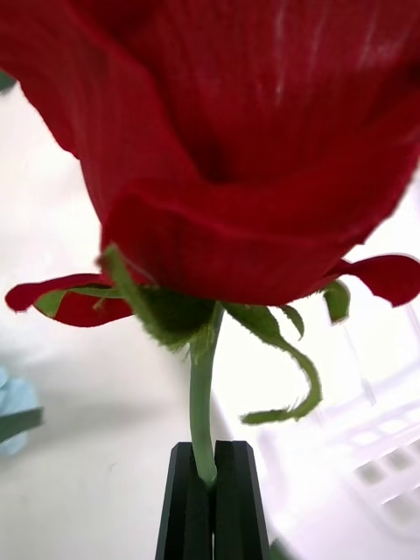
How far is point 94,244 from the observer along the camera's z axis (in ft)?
0.945

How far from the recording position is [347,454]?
0.281m

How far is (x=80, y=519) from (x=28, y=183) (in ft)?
0.940

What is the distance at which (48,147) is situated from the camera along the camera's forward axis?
0.936ft

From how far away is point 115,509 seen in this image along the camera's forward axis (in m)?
0.289

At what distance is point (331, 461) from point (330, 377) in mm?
67

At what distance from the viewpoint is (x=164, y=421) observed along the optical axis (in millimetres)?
291

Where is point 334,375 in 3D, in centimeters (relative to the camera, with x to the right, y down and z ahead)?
(10.8, 7.9, 28.7)

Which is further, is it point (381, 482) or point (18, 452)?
point (18, 452)

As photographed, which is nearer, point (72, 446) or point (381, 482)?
point (381, 482)

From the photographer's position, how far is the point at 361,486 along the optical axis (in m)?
0.257

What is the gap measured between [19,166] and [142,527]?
12.68 inches

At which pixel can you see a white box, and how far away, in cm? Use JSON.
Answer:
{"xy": [367, 454], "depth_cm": 27.8}

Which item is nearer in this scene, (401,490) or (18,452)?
(401,490)

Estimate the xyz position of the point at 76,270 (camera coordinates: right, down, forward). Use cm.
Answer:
(-10.8, -0.9, 28.7)

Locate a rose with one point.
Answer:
(227, 140)

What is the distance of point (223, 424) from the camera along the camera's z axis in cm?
29.2

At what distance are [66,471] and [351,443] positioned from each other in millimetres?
241

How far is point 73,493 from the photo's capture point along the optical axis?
0.943 ft
